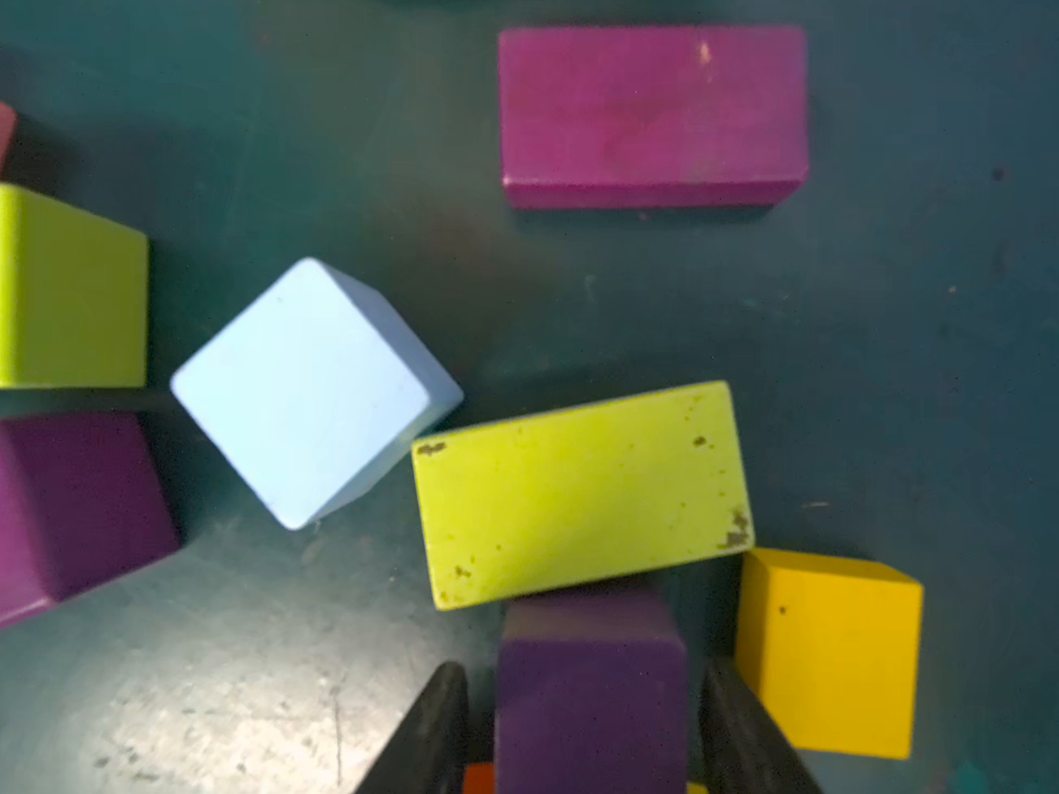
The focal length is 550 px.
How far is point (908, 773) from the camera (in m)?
0.116
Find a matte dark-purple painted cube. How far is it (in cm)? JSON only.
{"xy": [591, 660], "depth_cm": 8.5}
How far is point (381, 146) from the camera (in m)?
0.117
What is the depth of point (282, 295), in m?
0.086
